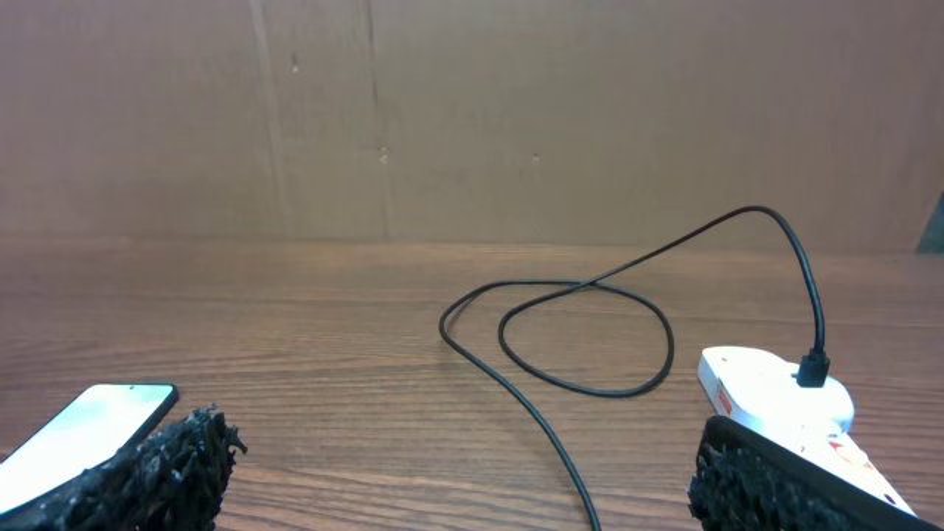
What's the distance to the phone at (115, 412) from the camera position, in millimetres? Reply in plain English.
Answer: The range from the camera to the phone at (115, 412) is 351mm.
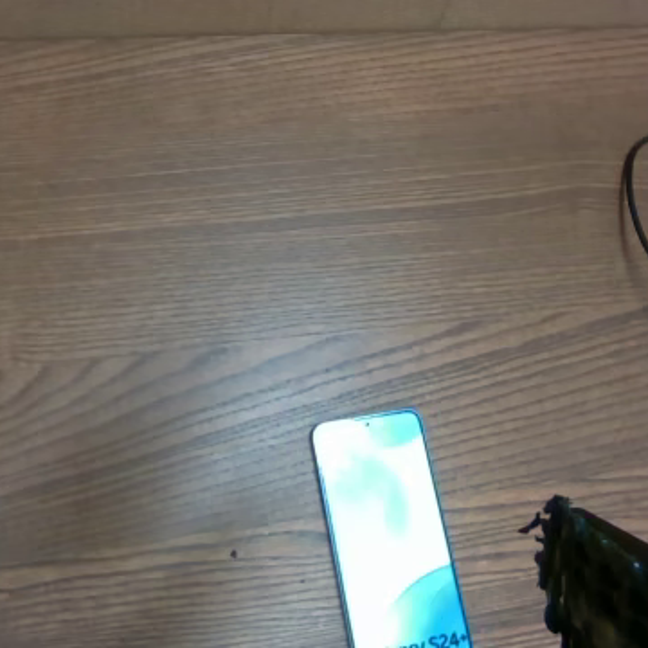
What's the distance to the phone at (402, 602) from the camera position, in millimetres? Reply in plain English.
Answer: The range from the camera to the phone at (402, 602) is 363mm.
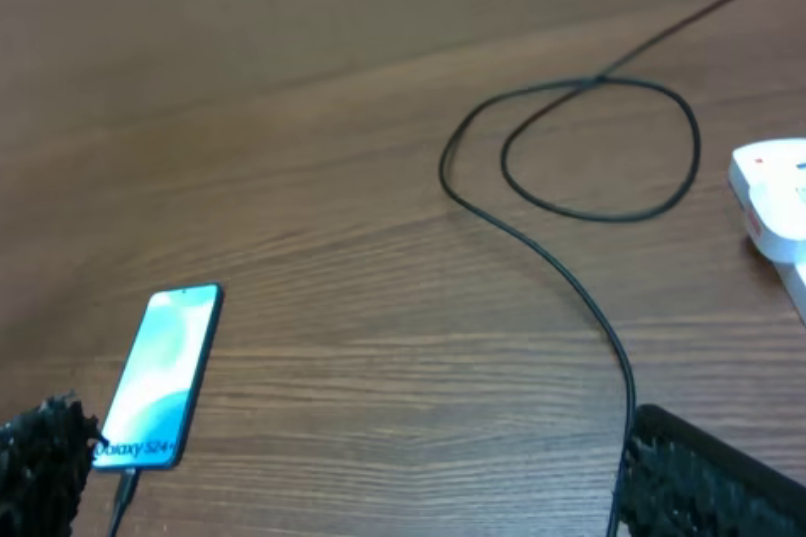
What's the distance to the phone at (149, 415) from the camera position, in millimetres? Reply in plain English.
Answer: The range from the camera to the phone at (149, 415) is 418mm.
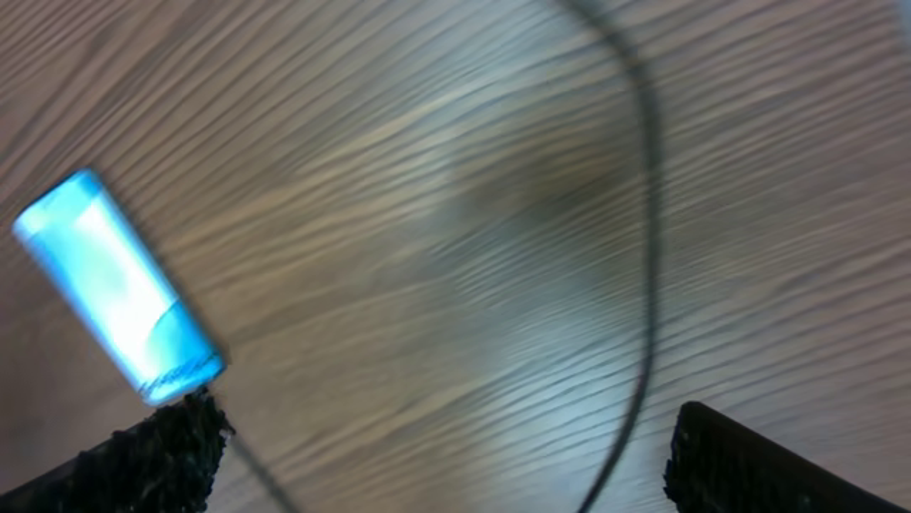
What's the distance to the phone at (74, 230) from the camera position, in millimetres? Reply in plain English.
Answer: The range from the camera to the phone at (74, 230) is 300mm.
